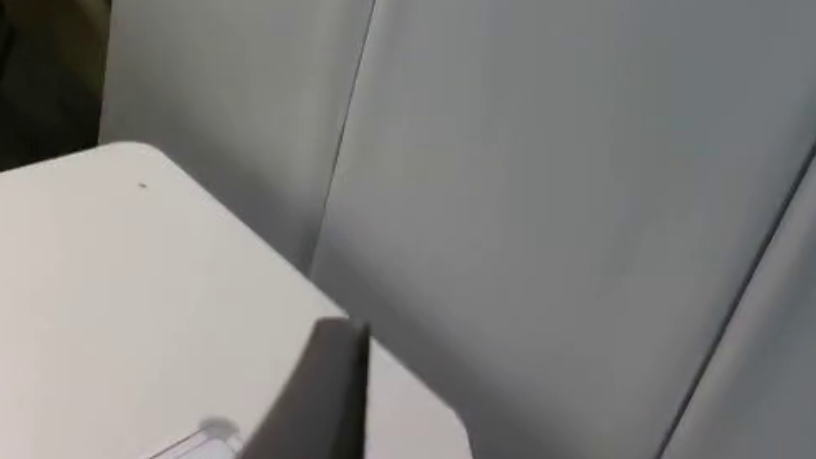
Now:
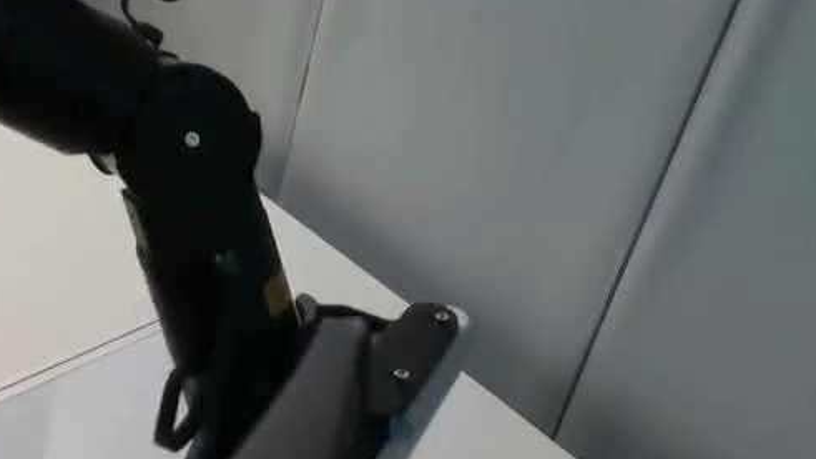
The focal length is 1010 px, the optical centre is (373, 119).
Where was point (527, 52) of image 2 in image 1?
[587, 138]
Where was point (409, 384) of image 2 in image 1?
moved
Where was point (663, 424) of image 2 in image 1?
out of view
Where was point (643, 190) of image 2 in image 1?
[720, 304]
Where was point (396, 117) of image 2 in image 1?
[440, 190]
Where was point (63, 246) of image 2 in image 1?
[81, 343]
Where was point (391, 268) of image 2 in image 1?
[435, 348]
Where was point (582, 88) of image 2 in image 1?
[650, 185]
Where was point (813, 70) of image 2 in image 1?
out of view
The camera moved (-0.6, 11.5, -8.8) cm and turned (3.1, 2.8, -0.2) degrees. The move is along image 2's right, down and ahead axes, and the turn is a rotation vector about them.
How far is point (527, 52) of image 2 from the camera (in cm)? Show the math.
Same point in image 1: (587, 138)
Lens distortion: small
With the camera's turn undone = (587, 138) rotated by (-3.1, -2.8, 0.2) degrees = (536, 193)
Disparity in y = 193 - 52 = 141 px
Pixels from centre = 193 - 119 = 74 px
Depth = (focal length · move down - pixels from centre · move ahead) / disparity = (1010 · 11.5 - 74 · (-8.8)) / 141 = (11615 - (-651.2)) / 141 = 12266.2 / 141 = 87.0 cm
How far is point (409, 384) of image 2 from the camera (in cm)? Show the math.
Same point in image 1: it moved, so can't triangulate
Depth ≈ 41.2 cm
